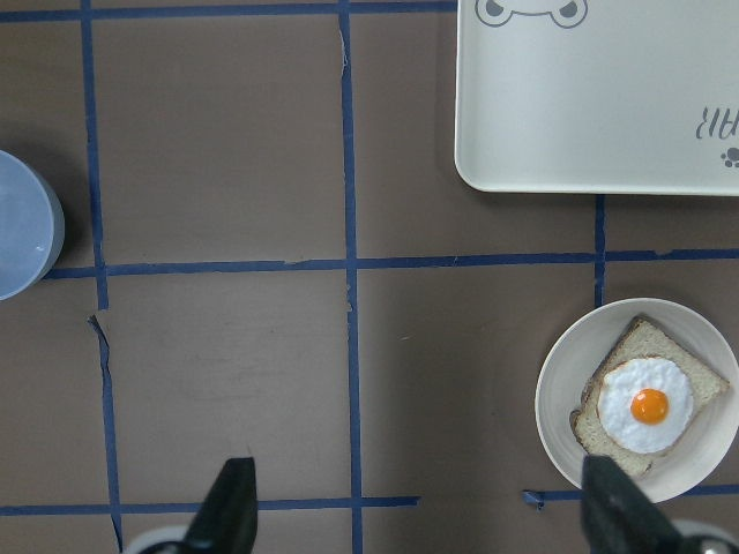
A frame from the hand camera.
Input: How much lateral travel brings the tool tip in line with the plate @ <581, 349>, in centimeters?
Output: 18.8 centimeters to the right to line up with the plate @ <581, 349>.
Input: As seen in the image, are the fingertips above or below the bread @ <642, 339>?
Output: In the image, the fingertips are below the bread @ <642, 339>.
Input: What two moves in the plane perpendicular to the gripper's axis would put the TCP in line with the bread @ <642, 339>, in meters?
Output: To center the bread @ <642, 339> on the tool axis, the gripper moves 0.239 meters to the right and 0.039 meters down.
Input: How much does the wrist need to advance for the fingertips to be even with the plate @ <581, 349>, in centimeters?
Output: Still 35.8 centimeters.
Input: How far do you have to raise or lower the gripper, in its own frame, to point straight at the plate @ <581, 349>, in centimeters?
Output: For the arm to point straight at the plate @ <581, 349>, its up/down shift in gripper coordinates is 5.1 centimeters down.
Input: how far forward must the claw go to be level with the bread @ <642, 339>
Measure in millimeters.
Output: About 344 millimeters, forward only.
